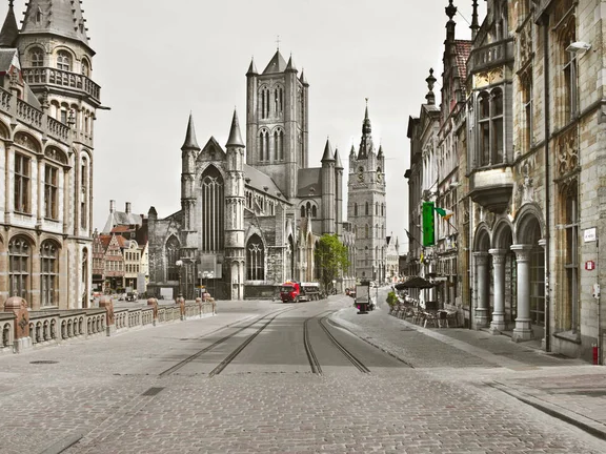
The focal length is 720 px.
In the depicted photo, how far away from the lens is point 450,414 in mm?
9894

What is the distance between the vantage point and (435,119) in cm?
4239

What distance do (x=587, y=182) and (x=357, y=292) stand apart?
38.7 m

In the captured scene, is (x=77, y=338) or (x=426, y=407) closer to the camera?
(x=426, y=407)

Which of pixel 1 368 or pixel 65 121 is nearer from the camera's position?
pixel 1 368

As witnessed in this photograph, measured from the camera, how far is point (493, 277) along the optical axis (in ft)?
83.8

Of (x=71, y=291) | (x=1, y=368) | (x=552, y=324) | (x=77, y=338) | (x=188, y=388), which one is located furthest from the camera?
(x=71, y=291)

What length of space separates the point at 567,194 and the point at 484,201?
5.56 m

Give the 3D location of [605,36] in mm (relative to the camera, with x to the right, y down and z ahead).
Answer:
(6491, -4098, 15376)

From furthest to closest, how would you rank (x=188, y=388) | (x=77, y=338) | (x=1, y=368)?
(x=77, y=338), (x=1, y=368), (x=188, y=388)

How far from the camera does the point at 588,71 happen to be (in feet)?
52.7

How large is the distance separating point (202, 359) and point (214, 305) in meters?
31.6

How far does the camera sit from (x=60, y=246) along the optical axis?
30.0m

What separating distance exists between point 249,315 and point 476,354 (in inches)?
1197

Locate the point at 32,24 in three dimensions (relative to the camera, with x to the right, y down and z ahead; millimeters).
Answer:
(-13847, -10353, 36801)

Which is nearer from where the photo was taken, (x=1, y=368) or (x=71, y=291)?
(x=1, y=368)

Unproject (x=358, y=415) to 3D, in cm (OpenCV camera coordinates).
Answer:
(75, 258, 979)

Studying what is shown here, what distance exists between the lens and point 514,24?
2221cm

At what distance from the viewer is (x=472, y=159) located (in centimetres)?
2417

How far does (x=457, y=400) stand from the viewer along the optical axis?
11103 mm

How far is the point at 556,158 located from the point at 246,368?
9.48 meters

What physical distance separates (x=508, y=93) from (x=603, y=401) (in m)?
13.8

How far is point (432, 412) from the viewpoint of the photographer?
1006 centimetres
